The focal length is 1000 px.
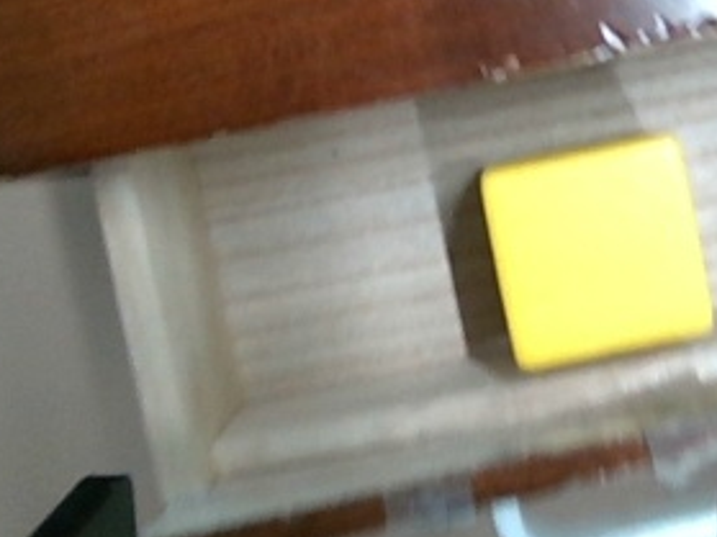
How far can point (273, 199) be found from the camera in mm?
293

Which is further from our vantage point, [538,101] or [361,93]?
[538,101]

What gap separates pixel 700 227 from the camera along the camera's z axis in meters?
0.277

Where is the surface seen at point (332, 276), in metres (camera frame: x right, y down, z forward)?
(-0.007, 0.002, 0.294)

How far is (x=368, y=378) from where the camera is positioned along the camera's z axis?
0.968 feet

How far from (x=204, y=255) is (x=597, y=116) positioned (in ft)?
0.388

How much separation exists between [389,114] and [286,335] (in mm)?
70

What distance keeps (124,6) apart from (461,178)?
0.374 ft

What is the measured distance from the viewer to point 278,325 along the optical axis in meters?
0.298

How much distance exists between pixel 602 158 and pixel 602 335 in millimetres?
43

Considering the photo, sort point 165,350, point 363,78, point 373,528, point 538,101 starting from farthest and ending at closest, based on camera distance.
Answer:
point 538,101
point 165,350
point 373,528
point 363,78

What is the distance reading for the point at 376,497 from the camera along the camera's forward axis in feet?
0.757

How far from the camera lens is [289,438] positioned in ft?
0.884

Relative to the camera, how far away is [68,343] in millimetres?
350

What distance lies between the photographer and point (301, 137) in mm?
289

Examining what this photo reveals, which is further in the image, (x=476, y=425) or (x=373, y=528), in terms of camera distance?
(x=476, y=425)

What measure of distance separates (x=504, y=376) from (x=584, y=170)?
65mm

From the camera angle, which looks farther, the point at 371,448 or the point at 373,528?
the point at 371,448

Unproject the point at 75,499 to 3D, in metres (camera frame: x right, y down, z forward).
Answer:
(-0.039, 0.032, 0.150)

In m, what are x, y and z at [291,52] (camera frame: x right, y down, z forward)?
(-0.013, -0.044, 0.200)

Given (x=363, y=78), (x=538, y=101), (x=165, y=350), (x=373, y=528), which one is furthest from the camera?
(x=538, y=101)

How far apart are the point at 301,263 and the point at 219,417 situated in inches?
1.89

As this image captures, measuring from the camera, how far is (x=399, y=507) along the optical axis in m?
0.230
